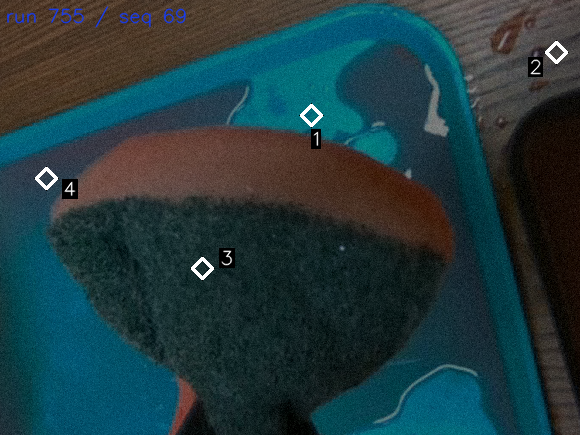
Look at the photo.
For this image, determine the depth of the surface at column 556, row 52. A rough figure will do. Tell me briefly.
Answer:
It's 26 cm away.
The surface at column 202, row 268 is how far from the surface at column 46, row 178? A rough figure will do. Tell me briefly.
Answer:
Just about 32 cm.
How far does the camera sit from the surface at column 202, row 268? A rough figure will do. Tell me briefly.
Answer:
7 cm, roughly.
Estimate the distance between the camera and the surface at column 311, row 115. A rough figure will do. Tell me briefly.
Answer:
Somewhere near 30 cm.
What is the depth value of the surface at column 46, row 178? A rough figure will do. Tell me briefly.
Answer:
I'd say 36 cm.
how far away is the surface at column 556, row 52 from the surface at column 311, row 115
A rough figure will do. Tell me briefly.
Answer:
About 12 cm.
